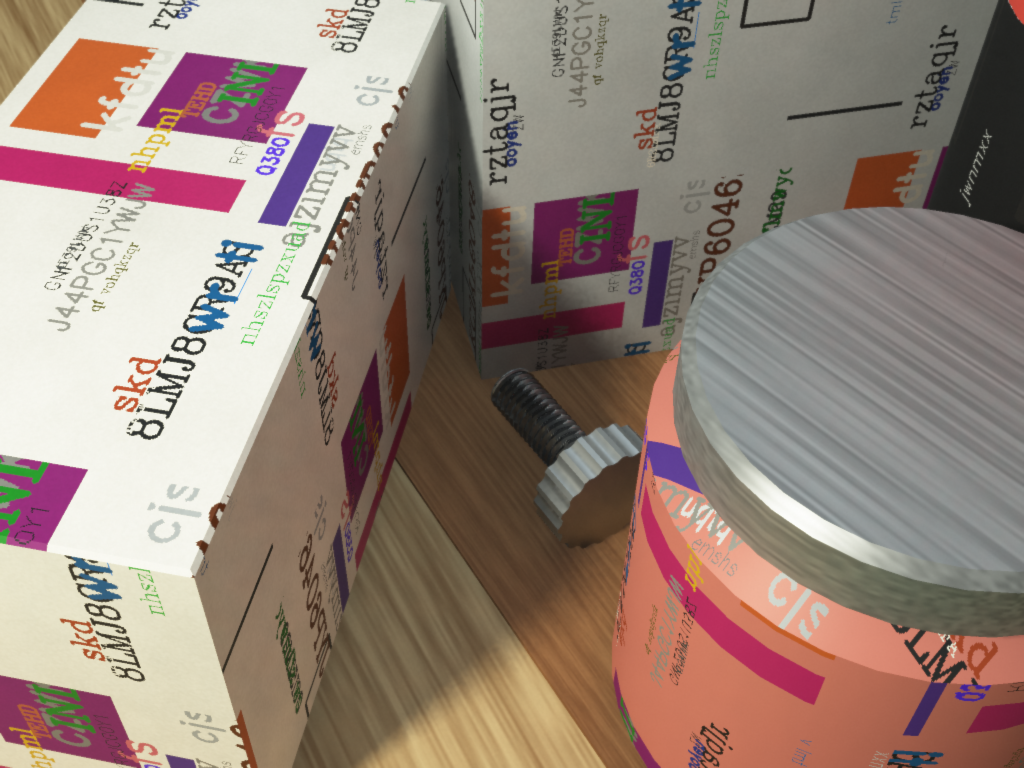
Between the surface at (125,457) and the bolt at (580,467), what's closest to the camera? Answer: surface at (125,457)
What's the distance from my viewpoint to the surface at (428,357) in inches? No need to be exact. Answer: 13
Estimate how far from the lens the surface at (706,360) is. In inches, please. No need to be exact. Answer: 7
